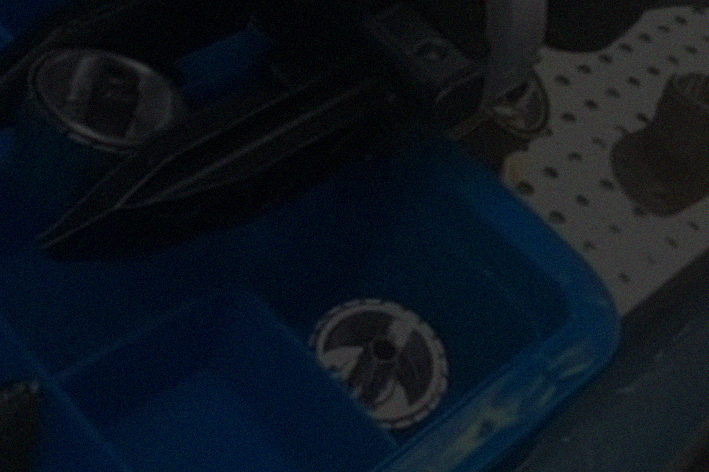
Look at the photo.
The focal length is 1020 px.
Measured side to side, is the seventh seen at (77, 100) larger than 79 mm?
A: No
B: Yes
A: No
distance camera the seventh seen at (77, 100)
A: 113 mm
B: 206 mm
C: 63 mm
B: 206 mm
